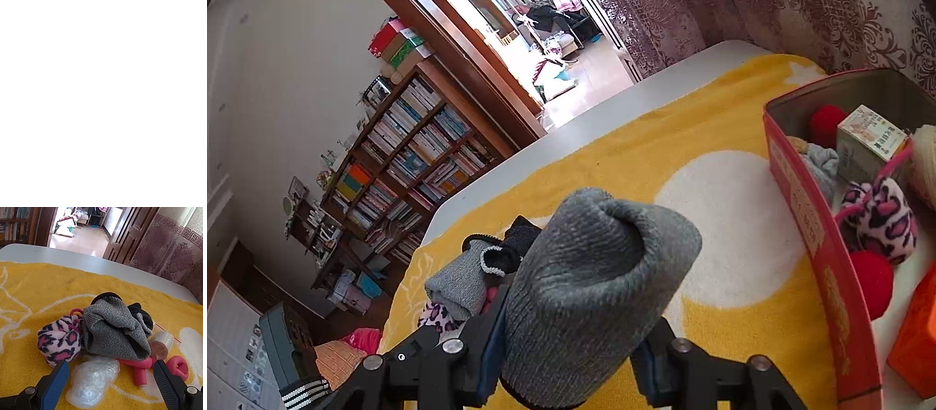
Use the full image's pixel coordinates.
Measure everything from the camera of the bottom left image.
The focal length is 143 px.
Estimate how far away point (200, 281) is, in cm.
52.0
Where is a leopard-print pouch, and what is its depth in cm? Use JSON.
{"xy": [60, 341], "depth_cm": 13.6}
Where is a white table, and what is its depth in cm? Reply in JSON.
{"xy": [86, 263], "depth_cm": 38.4}
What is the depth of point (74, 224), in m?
2.50
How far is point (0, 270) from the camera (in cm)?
22.3
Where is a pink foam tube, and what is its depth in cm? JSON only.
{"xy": [143, 365], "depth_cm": 18.0}
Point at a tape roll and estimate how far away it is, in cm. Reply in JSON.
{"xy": [160, 344], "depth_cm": 20.3}
